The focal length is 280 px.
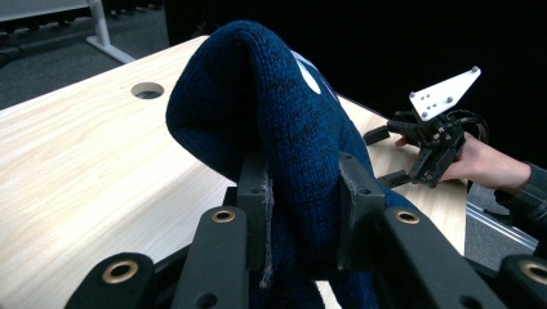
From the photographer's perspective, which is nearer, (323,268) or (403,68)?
(323,268)

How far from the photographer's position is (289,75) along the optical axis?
0.282 feet

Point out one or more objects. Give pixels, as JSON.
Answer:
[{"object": "navy knit", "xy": [258, 84]}]

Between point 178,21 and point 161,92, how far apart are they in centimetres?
118.3

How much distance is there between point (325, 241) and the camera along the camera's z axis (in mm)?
88

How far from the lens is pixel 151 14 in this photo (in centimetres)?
216.2

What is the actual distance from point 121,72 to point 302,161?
0.496m

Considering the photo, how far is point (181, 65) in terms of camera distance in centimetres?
52.9

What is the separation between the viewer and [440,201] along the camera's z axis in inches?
16.38

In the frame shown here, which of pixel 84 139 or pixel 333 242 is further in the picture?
pixel 84 139

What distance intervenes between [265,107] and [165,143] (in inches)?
13.08

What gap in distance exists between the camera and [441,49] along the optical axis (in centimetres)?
71.6

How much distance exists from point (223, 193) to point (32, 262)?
7.48 inches

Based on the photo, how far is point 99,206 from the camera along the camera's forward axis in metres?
0.302

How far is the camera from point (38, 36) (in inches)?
65.09

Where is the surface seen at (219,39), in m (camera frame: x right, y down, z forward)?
(-0.017, -0.038, 0.091)

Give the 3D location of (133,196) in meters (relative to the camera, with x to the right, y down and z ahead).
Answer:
(-0.160, 0.048, 0.319)

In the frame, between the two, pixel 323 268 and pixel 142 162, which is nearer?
pixel 323 268
